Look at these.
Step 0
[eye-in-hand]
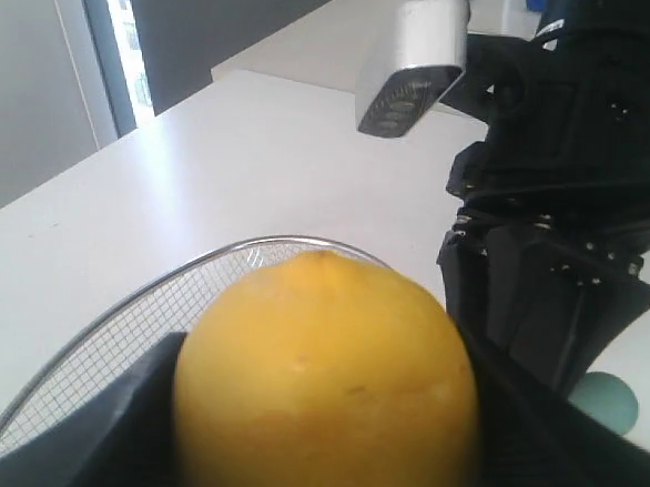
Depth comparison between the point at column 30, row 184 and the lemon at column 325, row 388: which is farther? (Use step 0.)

The point at column 30, row 184.

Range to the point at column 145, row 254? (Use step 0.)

523 millimetres, roughly.

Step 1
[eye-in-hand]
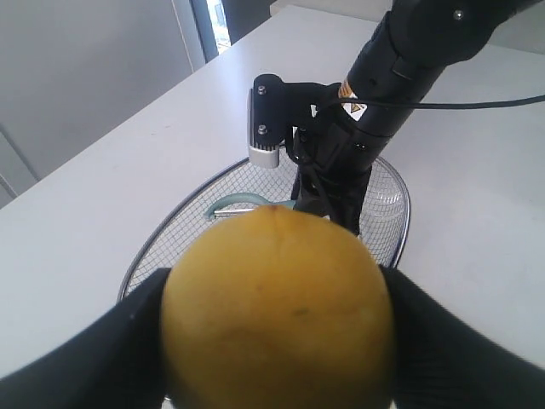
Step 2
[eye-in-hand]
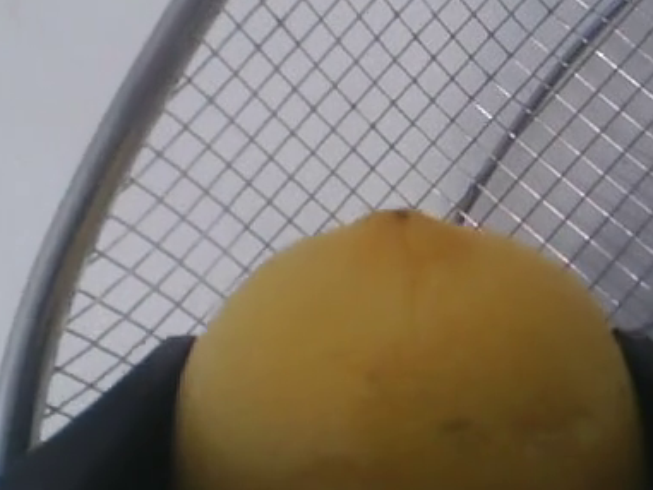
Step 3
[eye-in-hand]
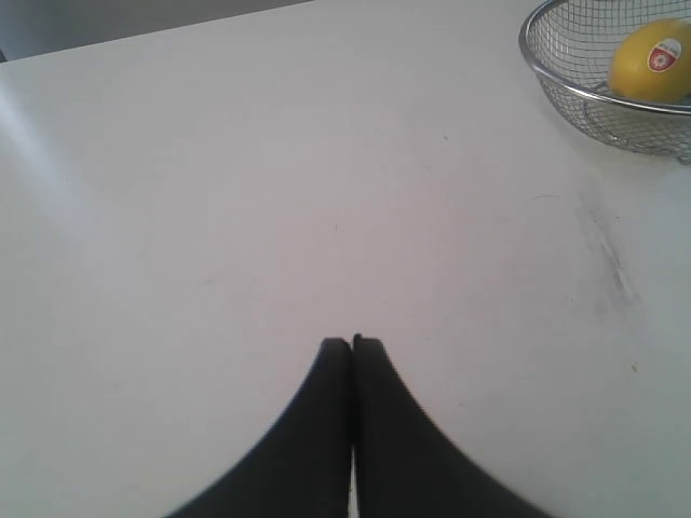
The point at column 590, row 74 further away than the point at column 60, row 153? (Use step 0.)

nope

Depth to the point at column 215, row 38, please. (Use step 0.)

Close to 1038 millimetres.

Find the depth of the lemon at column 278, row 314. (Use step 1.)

The depth is 83 millimetres.

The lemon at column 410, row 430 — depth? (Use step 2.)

Looks like 83 millimetres.

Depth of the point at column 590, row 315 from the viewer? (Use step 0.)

The camera is 178 millimetres from the point at column 590, row 315.

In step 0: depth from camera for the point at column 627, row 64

195 millimetres or so.

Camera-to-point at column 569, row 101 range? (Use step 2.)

176 millimetres, roughly.

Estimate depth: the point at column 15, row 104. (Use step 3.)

Roughly 557 millimetres.

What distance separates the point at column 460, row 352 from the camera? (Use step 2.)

87 millimetres or so.

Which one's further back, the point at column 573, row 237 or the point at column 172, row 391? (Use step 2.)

The point at column 573, row 237 is further.

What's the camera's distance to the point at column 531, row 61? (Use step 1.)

That's 615 millimetres.

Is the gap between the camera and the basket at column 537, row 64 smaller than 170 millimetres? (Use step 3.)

nope

